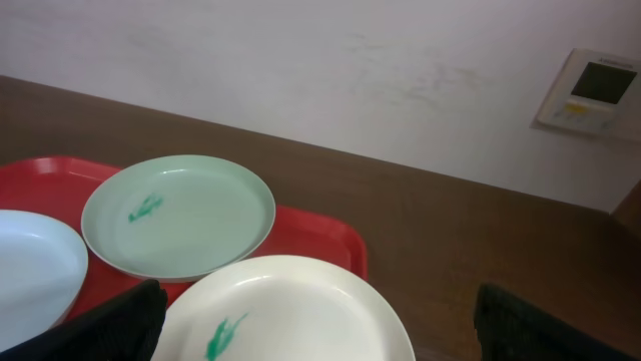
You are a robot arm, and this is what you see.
What advance is still needed to bring the fingertips level with the green plate seen at (178, 215) (inches)? Roughly is fine. ~9 in
In 3D, how far are the fingertips from the tray seen at (47, 185) (inches)? Roughly is fine. ~16 in
With depth held fixed, what translation aligns the gripper with the white plate seen at (290, 310) (inches)? Roughly is fine. Left 1 in; down 6 in
find the forward offset of the white plate seen at (290, 310) from the fingertips along the gripper's pointing direction
(Unit: inches) Roughly is fine. ~5 in
How far is the green plate seen at (178, 215) displaced sideways from the gripper fingers (inches)? Roughly is fine. Left 6 in
